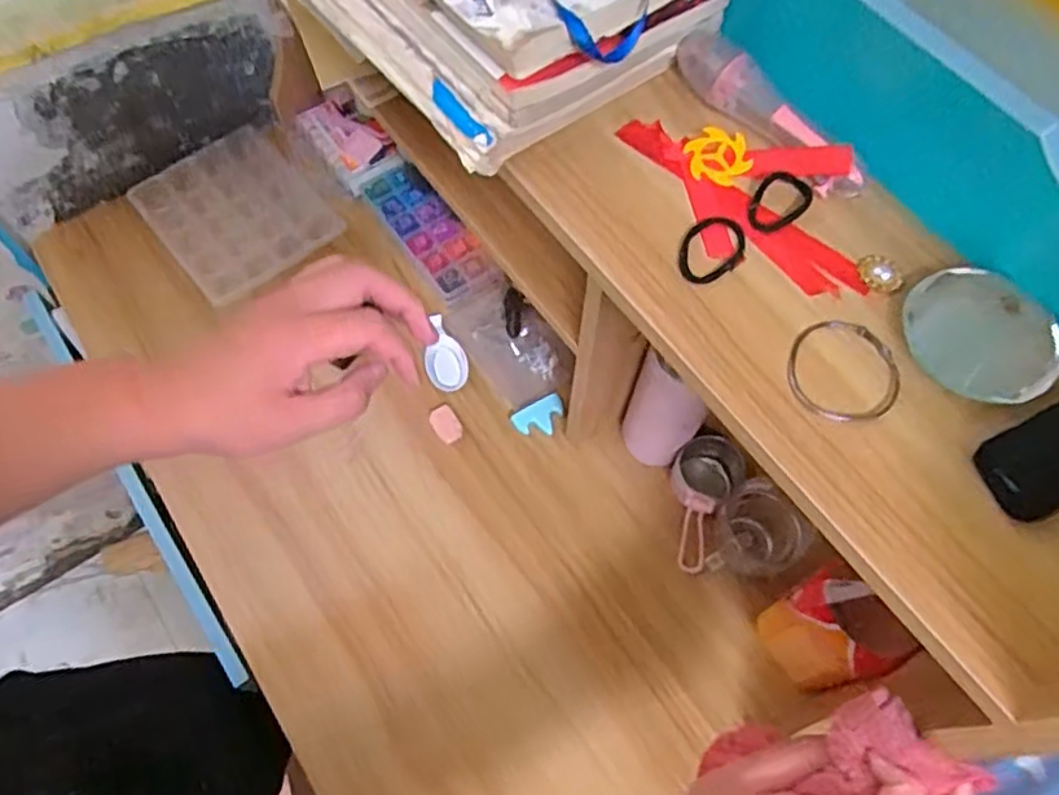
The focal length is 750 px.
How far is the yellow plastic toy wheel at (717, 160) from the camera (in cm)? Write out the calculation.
Endpoints: (682, 151), (748, 151)
Actual size ~ 3.9 cm
Size in pixels = 748 - 682 = 66 px
Distance = focal length * actual size / size in pixels = 750 * 3.9 / 66 = 44.3 cm
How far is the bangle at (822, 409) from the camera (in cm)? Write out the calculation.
Endpoints: (786, 370), (899, 371)
Actual size ~ 5.8 cm
Size in pixels = sqrt((899 - 786)**2 + (371 - 370)**2) = 113 px
Distance = focal length * actual size / size in pixels = 750 * 5.8 / 113 = 38.5 cm
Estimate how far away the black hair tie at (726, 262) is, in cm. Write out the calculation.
Endpoints: (677, 250), (745, 250)
Actual size ~ 3.8 cm
Size in pixels = 745 - 677 = 68 px
Distance = focal length * actual size / size in pixels = 750 * 3.8 / 68 = 41.9 cm
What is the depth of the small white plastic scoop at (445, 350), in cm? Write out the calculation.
Endpoints: (429, 317), (463, 387)
Actual size ~ 8.5 cm
Size in pixels = sqrt((463 - 429)**2 + (387 - 317)**2) = 78 px
Distance = focal length * actual size / size in pixels = 750 * 8.5 / 78 = 81.7 cm
